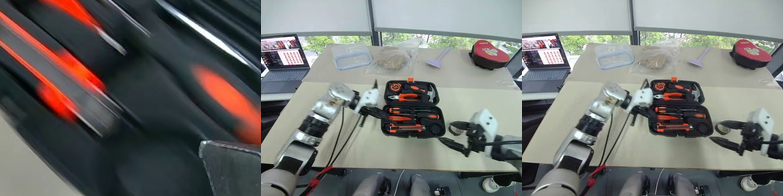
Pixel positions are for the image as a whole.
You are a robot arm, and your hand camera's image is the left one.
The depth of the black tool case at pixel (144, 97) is 199 millimeters.
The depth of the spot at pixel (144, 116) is 194 millimeters.
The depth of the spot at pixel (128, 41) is 218 millimeters.
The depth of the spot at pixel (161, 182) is 178 millimeters.
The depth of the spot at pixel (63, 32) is 216 millimeters.
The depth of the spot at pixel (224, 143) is 100 millimeters.
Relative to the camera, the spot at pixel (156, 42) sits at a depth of 214 millimeters.
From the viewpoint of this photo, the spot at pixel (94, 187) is 167 millimeters away.
